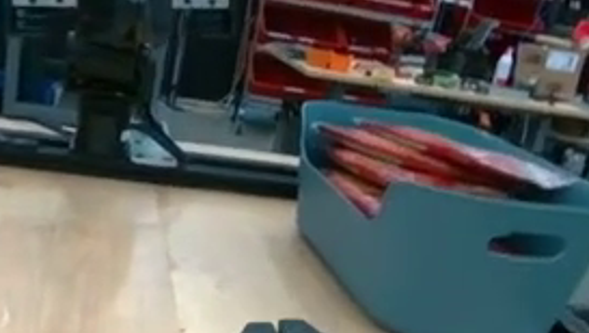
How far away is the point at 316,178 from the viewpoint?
625 millimetres

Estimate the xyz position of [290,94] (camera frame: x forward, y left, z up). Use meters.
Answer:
(3.579, 0.037, 0.356)

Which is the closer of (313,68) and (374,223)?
(374,223)

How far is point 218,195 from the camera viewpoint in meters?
0.73

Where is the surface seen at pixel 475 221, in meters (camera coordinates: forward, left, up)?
(0.466, -0.114, -0.036)

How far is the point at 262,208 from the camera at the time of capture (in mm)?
718

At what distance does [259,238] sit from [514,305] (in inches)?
9.13

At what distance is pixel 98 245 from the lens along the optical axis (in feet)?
1.80

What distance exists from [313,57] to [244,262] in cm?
281.8

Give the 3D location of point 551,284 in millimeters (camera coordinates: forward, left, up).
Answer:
(502, -174, -82)

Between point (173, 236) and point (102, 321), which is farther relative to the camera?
point (173, 236)

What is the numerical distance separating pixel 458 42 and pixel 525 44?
327mm

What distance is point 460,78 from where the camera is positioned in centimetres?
347.7

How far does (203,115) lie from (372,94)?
131.8 cm

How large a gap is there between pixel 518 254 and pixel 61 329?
31.1 cm

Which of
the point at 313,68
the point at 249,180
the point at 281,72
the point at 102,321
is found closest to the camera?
the point at 102,321

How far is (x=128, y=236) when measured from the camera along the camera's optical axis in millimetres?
580

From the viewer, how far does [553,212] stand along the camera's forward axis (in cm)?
47.8

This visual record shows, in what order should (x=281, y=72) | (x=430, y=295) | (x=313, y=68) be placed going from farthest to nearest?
(x=281, y=72), (x=313, y=68), (x=430, y=295)

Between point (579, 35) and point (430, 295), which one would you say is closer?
point (430, 295)

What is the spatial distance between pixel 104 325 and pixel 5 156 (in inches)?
12.18

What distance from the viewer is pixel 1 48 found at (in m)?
2.59

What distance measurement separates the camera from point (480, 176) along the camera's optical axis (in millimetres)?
573
